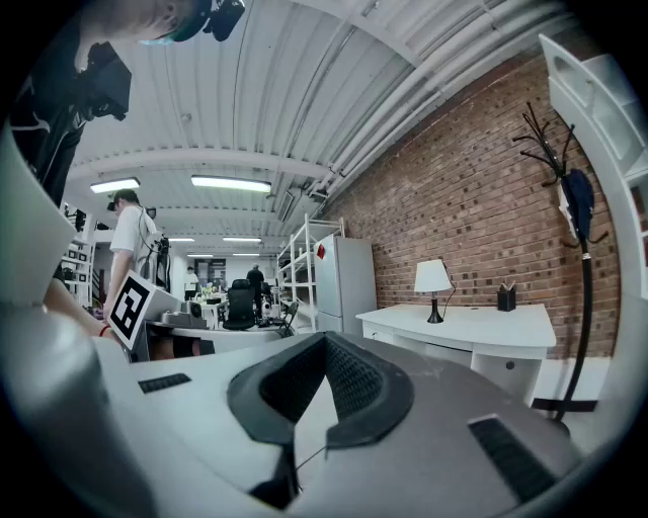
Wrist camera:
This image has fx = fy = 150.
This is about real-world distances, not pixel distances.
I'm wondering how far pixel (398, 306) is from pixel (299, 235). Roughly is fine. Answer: 73 in
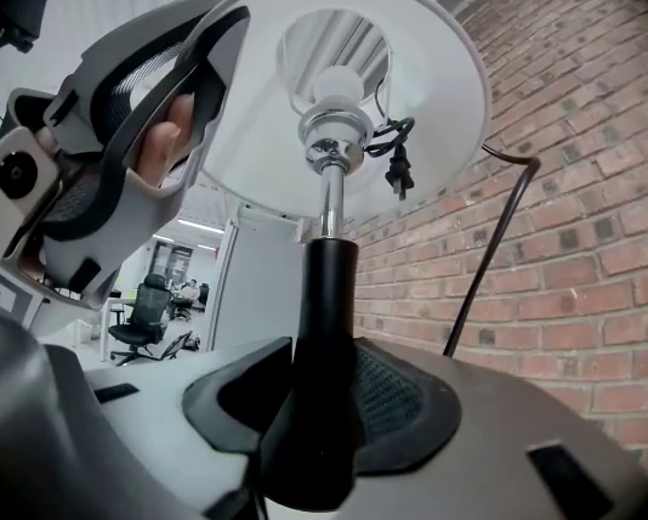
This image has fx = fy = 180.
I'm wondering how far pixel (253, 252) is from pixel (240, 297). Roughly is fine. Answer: 9 in
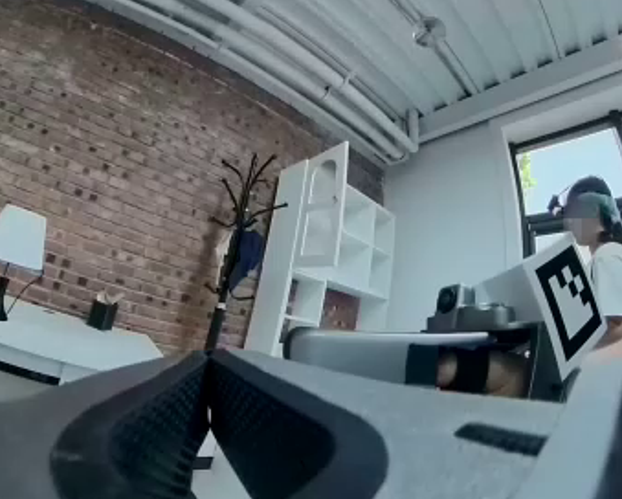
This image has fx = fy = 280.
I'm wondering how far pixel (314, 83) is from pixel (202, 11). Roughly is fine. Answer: 36 in
